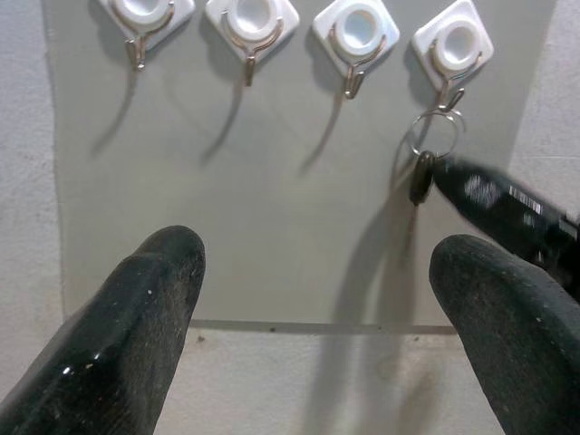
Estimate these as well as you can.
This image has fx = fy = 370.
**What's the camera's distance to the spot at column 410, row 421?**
About 33.4 cm

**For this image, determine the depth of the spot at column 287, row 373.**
About 29.9 cm

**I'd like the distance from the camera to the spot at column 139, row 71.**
About 21.7 cm

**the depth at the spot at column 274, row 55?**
About 22.5 cm

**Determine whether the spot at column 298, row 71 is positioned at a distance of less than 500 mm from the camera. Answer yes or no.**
Yes

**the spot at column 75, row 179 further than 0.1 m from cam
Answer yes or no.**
Yes

